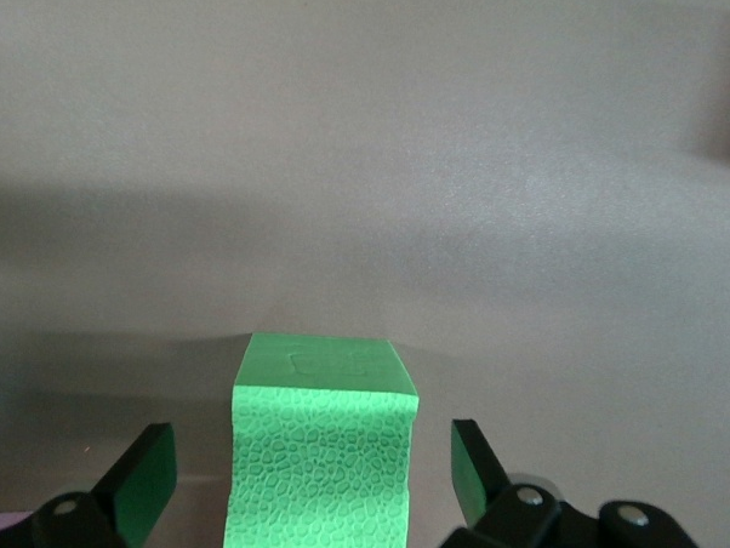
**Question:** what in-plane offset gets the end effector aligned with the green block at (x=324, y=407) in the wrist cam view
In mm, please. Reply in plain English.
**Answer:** Depth aside, aligning with the green block at (x=324, y=407) needs a move of 4 mm right and 16 mm up.

